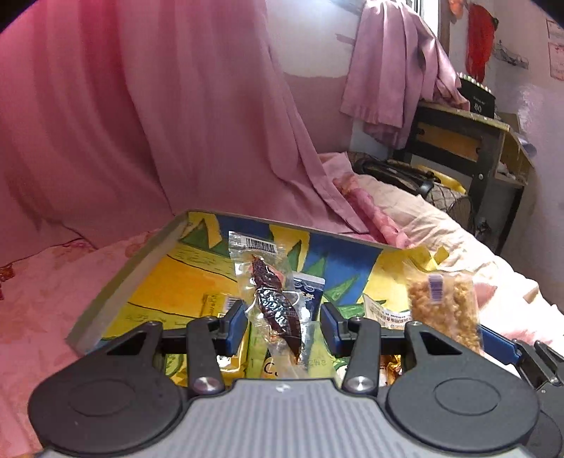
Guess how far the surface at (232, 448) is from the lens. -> 0.039 metres
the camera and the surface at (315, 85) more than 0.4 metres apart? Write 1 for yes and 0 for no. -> 1
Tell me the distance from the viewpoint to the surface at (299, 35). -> 0.475 metres
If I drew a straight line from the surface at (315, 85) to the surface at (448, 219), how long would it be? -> 0.454 metres
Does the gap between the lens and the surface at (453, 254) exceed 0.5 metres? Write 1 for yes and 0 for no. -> 0
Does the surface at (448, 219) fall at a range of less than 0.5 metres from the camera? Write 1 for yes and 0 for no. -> 1
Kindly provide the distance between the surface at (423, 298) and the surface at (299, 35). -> 0.625 metres
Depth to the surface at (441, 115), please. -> 0.603 metres
